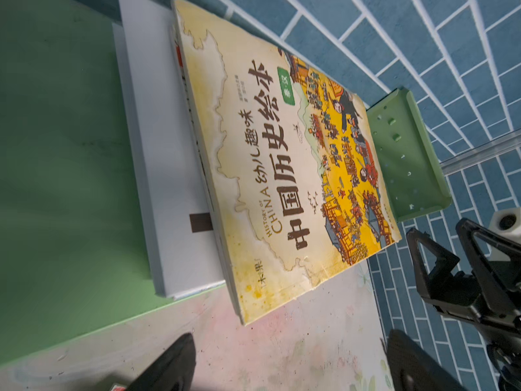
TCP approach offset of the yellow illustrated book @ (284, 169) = 10 centimeters.
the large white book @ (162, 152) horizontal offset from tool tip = 7 centimeters left.
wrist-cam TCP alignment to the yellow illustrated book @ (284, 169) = 1 centimeter left, then 4 centimeters up.
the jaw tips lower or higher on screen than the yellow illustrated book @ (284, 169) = Lower.
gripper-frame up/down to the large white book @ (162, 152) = 6 centimeters up.
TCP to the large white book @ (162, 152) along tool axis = 6 centimeters.
